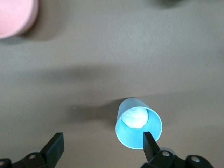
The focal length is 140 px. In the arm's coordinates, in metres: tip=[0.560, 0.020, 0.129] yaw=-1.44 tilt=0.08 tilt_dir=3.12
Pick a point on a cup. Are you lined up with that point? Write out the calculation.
Cup: pixel (139, 123)
Where the gripper would land: (107, 100)
Error right in the image ≈ 0.063 m
Error up in the image ≈ -0.041 m
Image right, in the arm's axes = (cos(yaw), sin(yaw)) = (cos(-1.44), sin(-1.44)) = (0.130, -0.991)
Image up, in the arm's axes = (-sin(yaw), cos(yaw)) = (0.991, 0.130)
Move = error right × image right + error up × image up = 0.063 × (0.130, -0.991) + (-0.041) × (0.991, 0.130) = (-0.032, -0.068) m
New position = tip + move = (0.560, 0.020) + (-0.032, -0.068) = (0.528, -0.048) m
Distance to move = √((-0.032)² + (-0.068)²) = 0.075 m
Lined up (within 0.02 m)? 0.075 ≥ 0.02, so no
